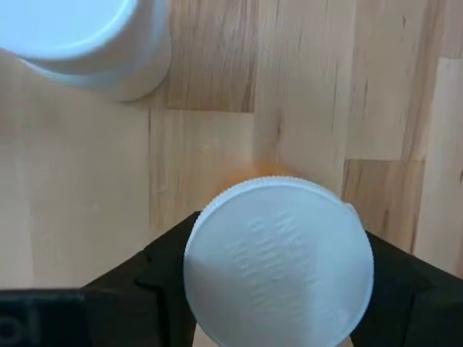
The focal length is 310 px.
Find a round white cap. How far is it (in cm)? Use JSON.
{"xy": [280, 254], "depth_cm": 7.7}
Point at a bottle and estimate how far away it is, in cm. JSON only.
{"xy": [95, 43], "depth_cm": 5.8}
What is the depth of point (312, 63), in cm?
13.6
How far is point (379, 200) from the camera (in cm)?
15.2
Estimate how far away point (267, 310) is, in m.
0.078
